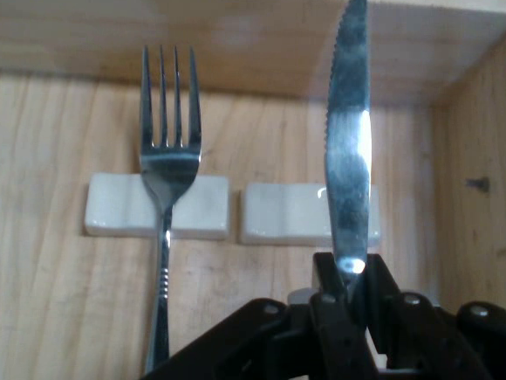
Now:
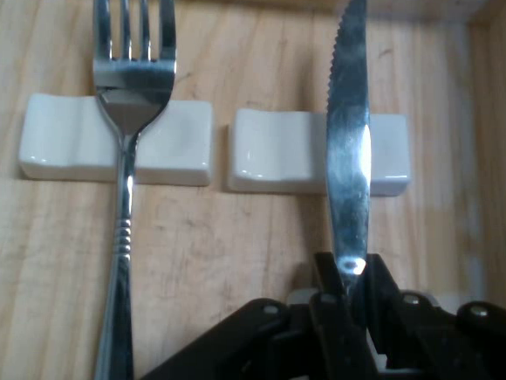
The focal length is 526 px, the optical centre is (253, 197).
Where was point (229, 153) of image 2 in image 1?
[242, 214]
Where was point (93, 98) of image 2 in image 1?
[139, 175]
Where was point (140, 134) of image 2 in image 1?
[175, 202]
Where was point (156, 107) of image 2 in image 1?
[187, 180]
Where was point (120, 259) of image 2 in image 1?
[160, 299]
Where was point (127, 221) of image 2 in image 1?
[166, 269]
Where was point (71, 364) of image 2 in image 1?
[123, 378]
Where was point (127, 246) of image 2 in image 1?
[165, 289]
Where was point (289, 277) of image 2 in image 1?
hidden
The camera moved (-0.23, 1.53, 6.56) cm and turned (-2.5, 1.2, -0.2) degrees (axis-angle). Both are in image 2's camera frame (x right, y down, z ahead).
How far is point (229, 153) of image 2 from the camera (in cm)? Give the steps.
Same point in image 1: (242, 214)
Lens distortion: small
With the camera's turn undone = (242, 214) rotated by (2.5, -1.2, 0.2) degrees = (231, 191)
Shift in y = 191 − 153 = 38 px
Pixels from centre = 191 − 197 = -6 px
Depth = (focal length × move down − pixels from centre × move ahead) ÷ shift = (526 × 1.53 − (-6) × 6.56) ÷ 38 = (804.78 − (-39.36)) ÷ 38 = 844.14 ÷ 38 = 22.2 cm
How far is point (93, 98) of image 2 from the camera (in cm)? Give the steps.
Same point in image 1: (139, 175)
Lens distortion: small
With the camera's turn undone = (139, 175) rotated by (2.5, -1.2, 0.2) degrees = (127, 151)
Shift in y = 151 − 98 = 53 px
Pixels from centre = 151 − 197 = -46 px
Depth = (focal length × move down − pixels from centre × move ahead) ÷ shift = (526 × 1.53 − (-46) × 6.56) ÷ 53 = (804.78 − (-301.76)) ÷ 53 = 1106.54 ÷ 53 = 20.9 cm
